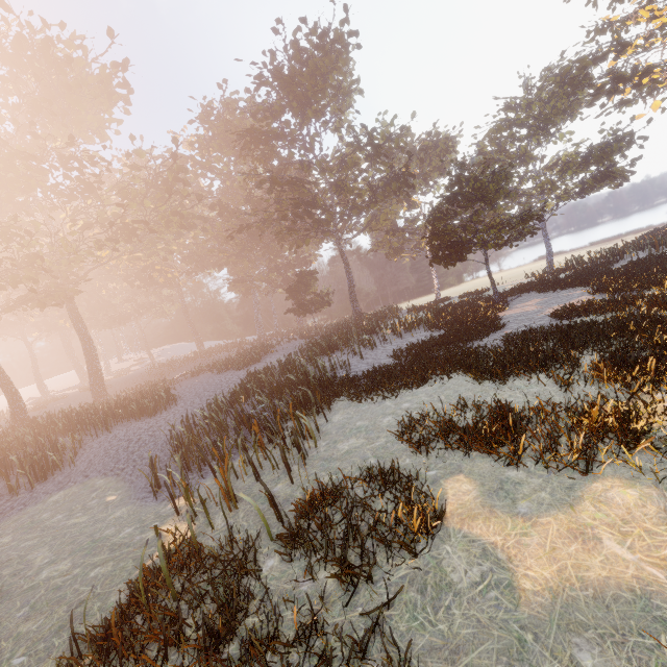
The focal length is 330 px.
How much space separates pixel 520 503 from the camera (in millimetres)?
4926

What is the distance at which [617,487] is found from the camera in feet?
15.3

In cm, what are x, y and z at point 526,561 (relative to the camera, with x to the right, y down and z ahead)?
(233, 275, 403)

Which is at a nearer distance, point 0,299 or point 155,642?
point 155,642

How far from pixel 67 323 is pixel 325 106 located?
46.8 m

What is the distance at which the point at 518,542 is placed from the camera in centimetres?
431

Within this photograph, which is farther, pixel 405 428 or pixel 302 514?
pixel 405 428

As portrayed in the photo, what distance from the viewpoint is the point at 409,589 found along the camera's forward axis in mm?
4152

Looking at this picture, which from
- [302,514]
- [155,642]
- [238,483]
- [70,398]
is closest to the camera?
[155,642]

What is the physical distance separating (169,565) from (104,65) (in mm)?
47257

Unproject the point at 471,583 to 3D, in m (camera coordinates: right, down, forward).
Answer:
(1.65, 2.98, 3.98)

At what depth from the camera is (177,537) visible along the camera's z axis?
22.9 ft

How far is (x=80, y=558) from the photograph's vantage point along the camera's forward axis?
7469 mm

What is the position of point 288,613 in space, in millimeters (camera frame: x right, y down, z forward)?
(-592, 3651, 4352)

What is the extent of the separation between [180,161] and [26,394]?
168 feet

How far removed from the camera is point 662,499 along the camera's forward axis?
4270 mm

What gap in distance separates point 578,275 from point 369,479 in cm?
2135

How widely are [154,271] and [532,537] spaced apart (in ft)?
169

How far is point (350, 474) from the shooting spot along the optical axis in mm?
7168

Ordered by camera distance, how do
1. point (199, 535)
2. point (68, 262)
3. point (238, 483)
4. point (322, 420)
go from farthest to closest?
point (68, 262)
point (322, 420)
point (238, 483)
point (199, 535)

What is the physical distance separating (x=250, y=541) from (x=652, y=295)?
1462 centimetres

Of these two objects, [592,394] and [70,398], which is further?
[70,398]

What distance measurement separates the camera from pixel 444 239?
2106 cm
